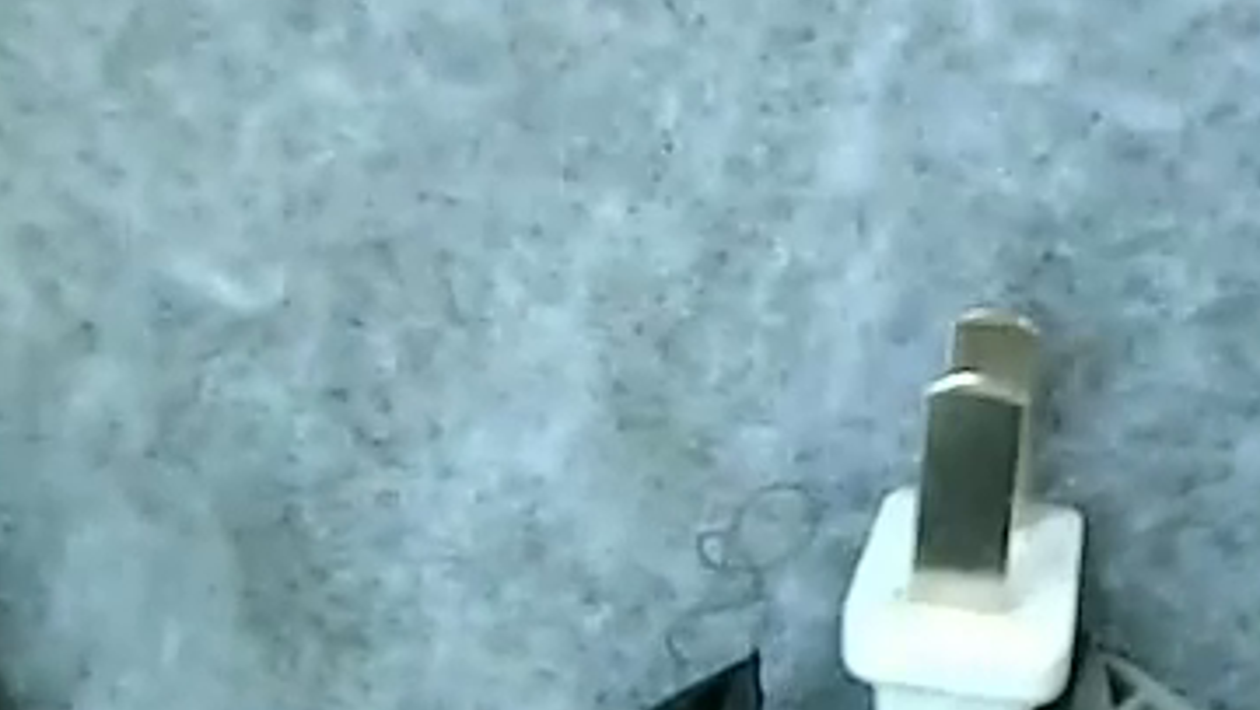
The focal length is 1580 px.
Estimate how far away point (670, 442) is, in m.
0.145
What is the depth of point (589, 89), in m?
0.135
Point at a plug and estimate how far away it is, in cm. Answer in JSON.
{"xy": [971, 568], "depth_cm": 12.9}
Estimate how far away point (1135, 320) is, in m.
0.135
